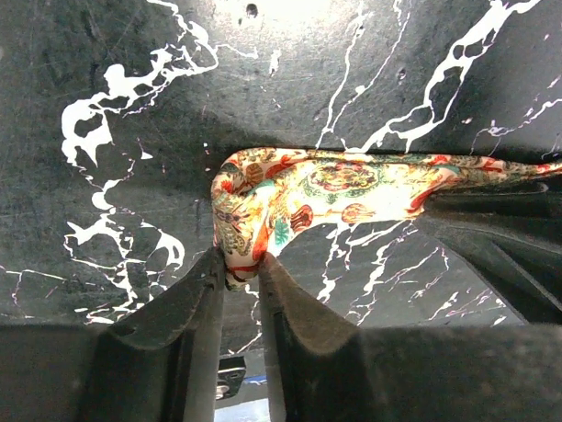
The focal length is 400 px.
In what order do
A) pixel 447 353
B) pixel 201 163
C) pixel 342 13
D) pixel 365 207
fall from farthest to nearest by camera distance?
pixel 365 207 > pixel 201 163 > pixel 342 13 > pixel 447 353

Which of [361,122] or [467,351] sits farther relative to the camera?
[361,122]

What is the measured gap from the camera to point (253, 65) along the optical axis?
0.423 ft

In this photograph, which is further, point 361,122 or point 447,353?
point 361,122

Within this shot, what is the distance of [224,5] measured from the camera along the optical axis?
0.112 metres

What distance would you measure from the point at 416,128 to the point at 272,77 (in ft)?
0.240

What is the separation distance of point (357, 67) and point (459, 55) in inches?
1.61

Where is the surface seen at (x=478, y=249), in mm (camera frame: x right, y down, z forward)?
(89, 17, 187)

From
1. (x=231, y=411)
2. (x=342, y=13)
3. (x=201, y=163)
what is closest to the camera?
(x=342, y=13)

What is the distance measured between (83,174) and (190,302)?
0.258ft

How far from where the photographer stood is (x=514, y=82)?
17.1cm

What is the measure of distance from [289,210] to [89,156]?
7.7 cm

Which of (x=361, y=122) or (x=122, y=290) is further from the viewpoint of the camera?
(x=122, y=290)

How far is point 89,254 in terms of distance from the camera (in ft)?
0.562

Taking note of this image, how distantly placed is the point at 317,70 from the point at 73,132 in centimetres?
8.5

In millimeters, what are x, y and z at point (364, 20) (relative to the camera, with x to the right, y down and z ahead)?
(26, -61, 129)

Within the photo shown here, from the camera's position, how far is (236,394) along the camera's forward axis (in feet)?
1.223

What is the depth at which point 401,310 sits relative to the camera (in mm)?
326

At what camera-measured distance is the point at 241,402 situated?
398 mm

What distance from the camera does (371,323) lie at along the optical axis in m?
0.328

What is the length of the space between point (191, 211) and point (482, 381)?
0.491 feet

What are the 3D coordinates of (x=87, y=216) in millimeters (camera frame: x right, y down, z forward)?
(-79, 2, 155)

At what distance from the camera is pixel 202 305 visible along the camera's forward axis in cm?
8.9
